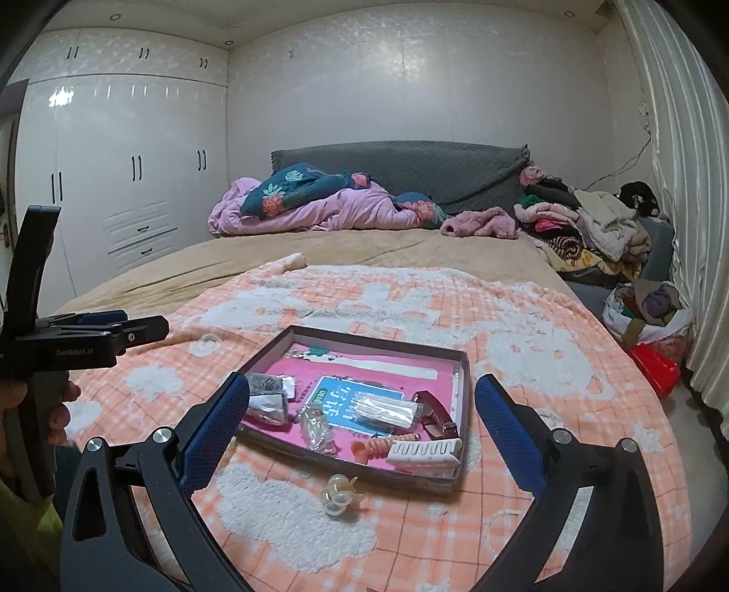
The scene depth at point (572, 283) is 1.25 m.
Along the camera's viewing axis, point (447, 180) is 1.86 m out.
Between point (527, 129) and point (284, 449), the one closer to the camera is point (284, 449).
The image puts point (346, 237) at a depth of 1.41 m.
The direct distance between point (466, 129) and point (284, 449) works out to 2.33 m.
